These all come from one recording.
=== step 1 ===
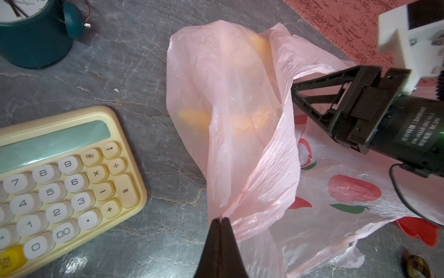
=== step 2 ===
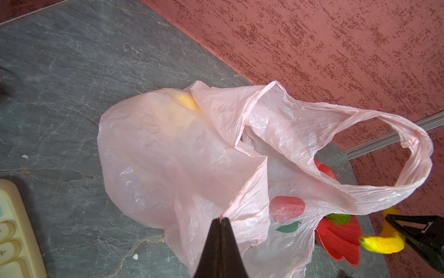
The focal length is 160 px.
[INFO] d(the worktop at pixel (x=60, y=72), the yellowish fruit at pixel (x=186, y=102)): 0.22 meters
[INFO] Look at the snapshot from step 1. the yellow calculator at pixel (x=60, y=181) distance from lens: 0.15 meters
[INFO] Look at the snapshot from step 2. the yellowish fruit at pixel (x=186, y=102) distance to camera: 0.28 meters
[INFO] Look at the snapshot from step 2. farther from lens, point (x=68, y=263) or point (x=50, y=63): Point (x=50, y=63)
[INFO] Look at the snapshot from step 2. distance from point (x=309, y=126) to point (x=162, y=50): 0.41 meters
